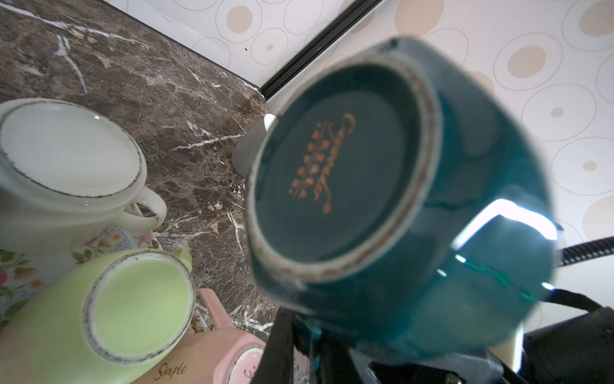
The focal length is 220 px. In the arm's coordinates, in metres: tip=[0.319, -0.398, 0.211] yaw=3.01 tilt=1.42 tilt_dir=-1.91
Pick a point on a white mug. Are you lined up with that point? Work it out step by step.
White mug: pixel (73, 168)
Spot straight below the gripper: (110, 374)
Gap right in the picture ≈ -0.105 m
Gap up in the picture ≈ 0.074 m
Picture right, in the arm's axes = (cos(yaw), sin(yaw)) = (cos(3.01), sin(3.01)) = (-0.991, 0.131)
Picture up, in the arm's axes = (-sin(yaw), cos(yaw)) = (-0.131, -0.991)
Move = gap right × picture right + gap up × picture up = -0.105 × (-0.991, 0.131) + 0.074 × (-0.131, -0.991) = (0.094, -0.087) m
Target = tip + move = (0.319, -0.398) + (0.094, -0.087) = (0.413, -0.485) m
Distance to move = √(0.094² + (-0.087)²) = 0.128 m
Lined up (within 0.02 m)? 0.128 ≥ 0.02, so no
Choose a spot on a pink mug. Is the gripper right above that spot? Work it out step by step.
Pink mug: pixel (218, 356)
Spot straight below the gripper: (110, 374)
Gap right in the picture ≈ 0.022 m
Gap up in the picture ≈ 0.001 m
Picture right, in the arm's axes = (cos(yaw), sin(yaw)) = (cos(3.01), sin(3.01)) = (-0.991, 0.131)
Picture up, in the arm's axes = (-sin(yaw), cos(yaw)) = (-0.131, -0.991)
Move = gap right × picture right + gap up × picture up = 0.022 × (-0.991, 0.131) + 0.001 × (-0.131, -0.991) = (-0.022, 0.002) m
Target = tip + move = (0.319, -0.398) + (-0.022, 0.002) = (0.297, -0.396) m
Distance to move = √((-0.022)² + 0.002²) = 0.022 m
Lined up (within 0.02 m)? 0.022 ≥ 0.02, so no
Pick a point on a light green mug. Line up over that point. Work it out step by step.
Light green mug: pixel (107, 320)
Spot straight below the gripper: (110, 374)
Gap right in the picture ≈ -0.047 m
Gap up in the picture ≈ 0.002 m
Picture right, in the arm's axes = (cos(yaw), sin(yaw)) = (cos(3.01), sin(3.01)) = (-0.991, 0.131)
Picture up, in the arm's axes = (-sin(yaw), cos(yaw)) = (-0.131, -0.991)
Move = gap right × picture right + gap up × picture up = -0.047 × (-0.991, 0.131) + 0.002 × (-0.131, -0.991) = (0.046, -0.008) m
Target = tip + move = (0.319, -0.398) + (0.046, -0.008) = (0.365, -0.406) m
Distance to move = √(0.046² + (-0.008)²) = 0.047 m
Lined up already (within 0.02 m)? 0.047 ≥ 0.02, so no
